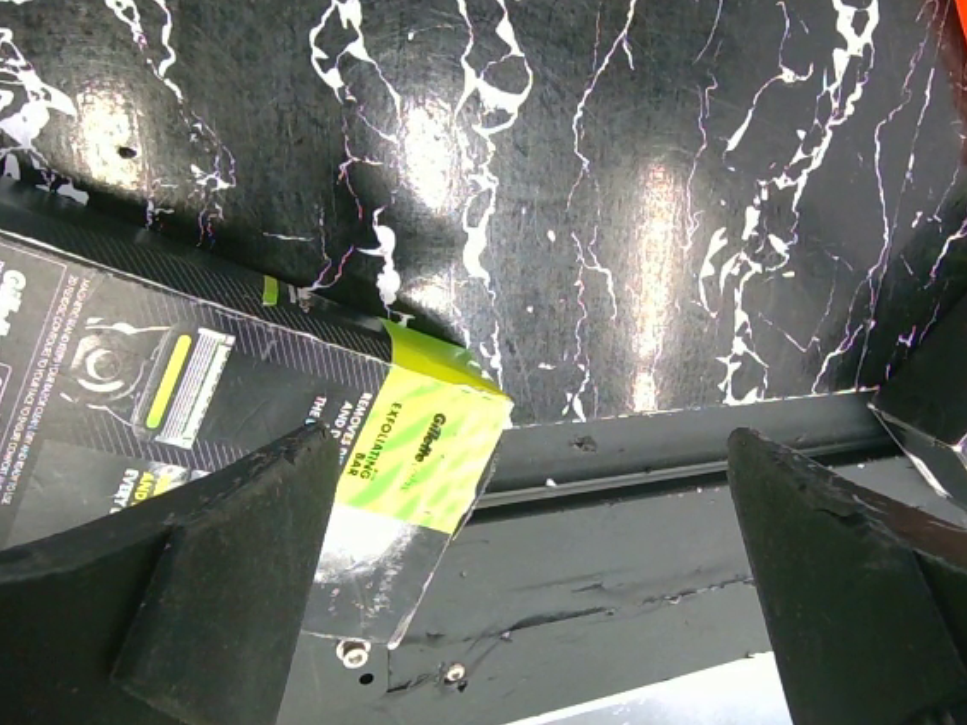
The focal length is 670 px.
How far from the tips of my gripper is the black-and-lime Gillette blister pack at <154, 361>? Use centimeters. Approximately 10.5 centimeters.
